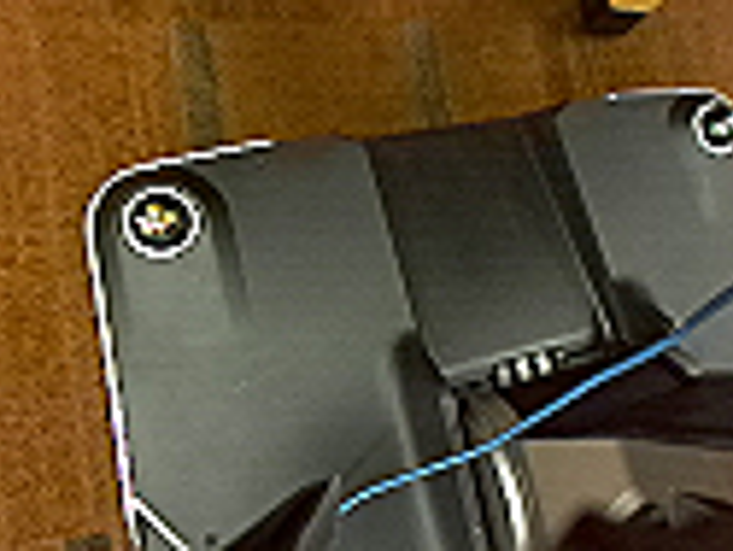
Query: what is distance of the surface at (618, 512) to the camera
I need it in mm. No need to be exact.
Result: 247
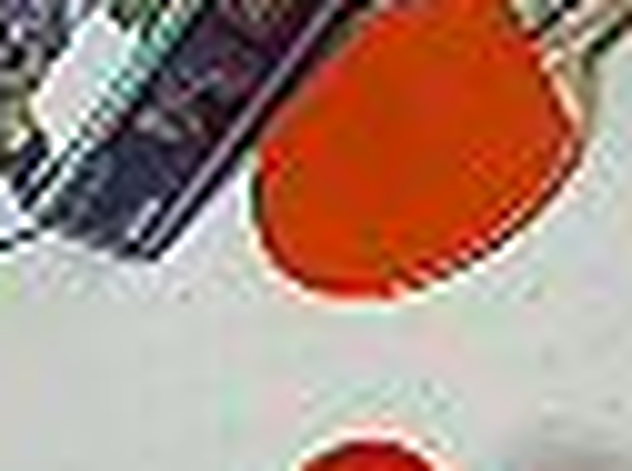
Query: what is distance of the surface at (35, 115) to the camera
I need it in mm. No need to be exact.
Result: 485
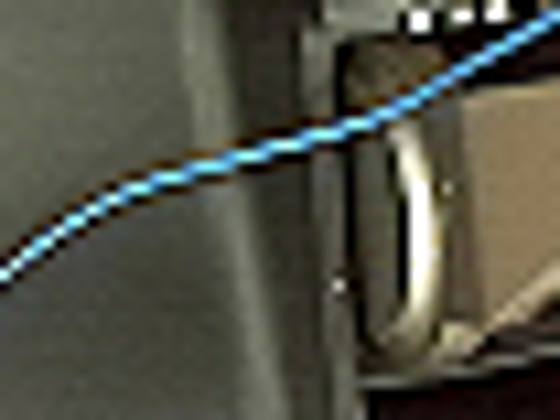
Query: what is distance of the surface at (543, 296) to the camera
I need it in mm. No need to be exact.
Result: 282
